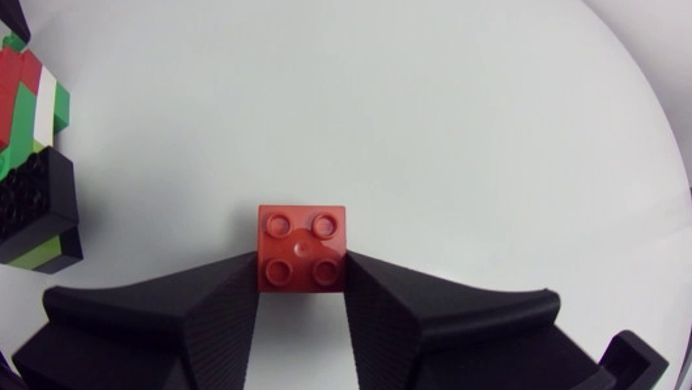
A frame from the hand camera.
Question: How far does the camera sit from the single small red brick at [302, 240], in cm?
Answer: approximately 10.8 centimeters

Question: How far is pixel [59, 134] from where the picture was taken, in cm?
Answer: approximately 12.7 centimeters

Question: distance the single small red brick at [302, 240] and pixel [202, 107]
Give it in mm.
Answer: approximately 100 millimeters

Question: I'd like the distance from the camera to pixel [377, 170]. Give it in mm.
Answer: approximately 153 millimeters

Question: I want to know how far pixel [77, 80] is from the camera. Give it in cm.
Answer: approximately 14.0 centimeters

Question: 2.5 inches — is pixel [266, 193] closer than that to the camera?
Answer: no

